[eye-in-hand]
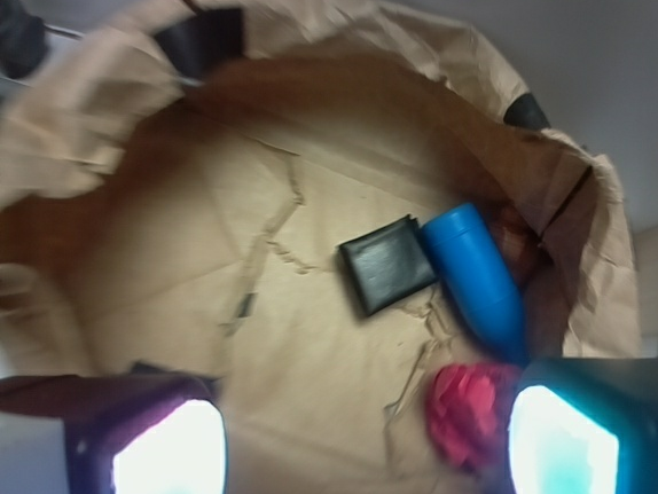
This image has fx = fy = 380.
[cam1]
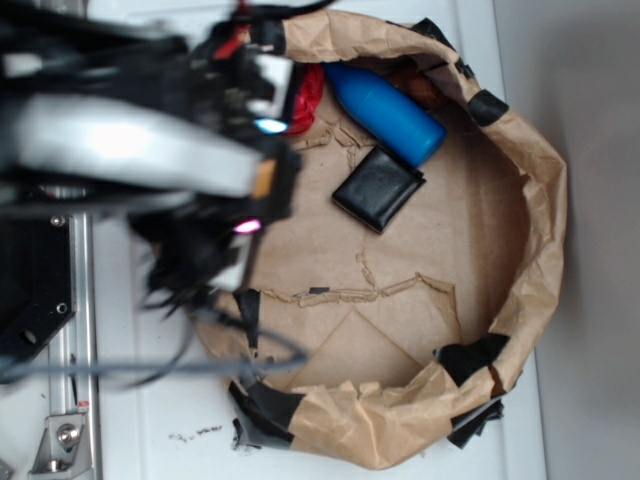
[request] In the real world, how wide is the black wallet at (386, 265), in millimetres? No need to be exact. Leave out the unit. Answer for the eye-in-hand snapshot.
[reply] 55
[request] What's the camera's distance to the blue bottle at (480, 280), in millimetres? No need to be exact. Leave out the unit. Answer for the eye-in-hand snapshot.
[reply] 235
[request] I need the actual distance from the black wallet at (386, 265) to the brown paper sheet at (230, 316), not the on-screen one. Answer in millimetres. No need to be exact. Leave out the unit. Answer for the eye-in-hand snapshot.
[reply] 104
